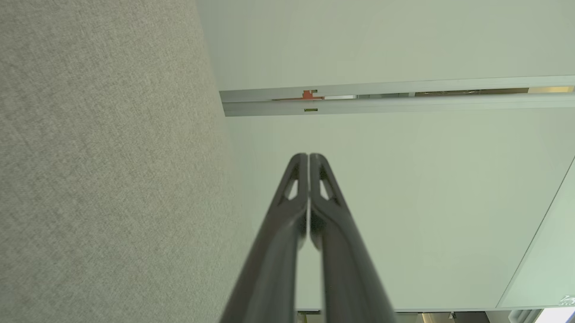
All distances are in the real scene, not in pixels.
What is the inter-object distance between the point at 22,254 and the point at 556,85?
3.132 feet

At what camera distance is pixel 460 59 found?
0.640 meters

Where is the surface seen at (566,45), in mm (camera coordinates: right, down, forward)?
(630, -262, 595)

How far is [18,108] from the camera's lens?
14.0 centimetres

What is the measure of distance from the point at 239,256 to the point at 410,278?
87.6 cm

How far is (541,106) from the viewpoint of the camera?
684mm

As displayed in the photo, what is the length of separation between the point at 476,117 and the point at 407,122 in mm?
173

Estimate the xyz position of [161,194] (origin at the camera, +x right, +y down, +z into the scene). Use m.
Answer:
(-0.111, 0.029, 0.258)

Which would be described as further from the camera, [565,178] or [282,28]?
[565,178]

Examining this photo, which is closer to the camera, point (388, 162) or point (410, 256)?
point (388, 162)

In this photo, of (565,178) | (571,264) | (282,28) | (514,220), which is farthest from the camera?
(571,264)

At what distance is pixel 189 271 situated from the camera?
30.8 cm

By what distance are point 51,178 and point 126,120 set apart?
0.228 ft

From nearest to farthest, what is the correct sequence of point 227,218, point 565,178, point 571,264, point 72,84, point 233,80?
point 72,84, point 227,218, point 233,80, point 565,178, point 571,264

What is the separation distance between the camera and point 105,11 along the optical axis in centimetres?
19.3

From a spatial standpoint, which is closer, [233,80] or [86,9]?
[86,9]

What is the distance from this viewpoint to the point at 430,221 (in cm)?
93.2

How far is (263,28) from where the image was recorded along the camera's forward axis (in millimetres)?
644

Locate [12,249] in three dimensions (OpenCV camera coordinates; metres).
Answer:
(-0.133, 0.043, 0.140)

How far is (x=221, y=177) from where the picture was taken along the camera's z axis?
1.321 feet

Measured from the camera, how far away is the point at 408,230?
3.157ft

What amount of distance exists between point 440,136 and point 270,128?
0.458 meters

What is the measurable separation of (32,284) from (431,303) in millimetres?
1355
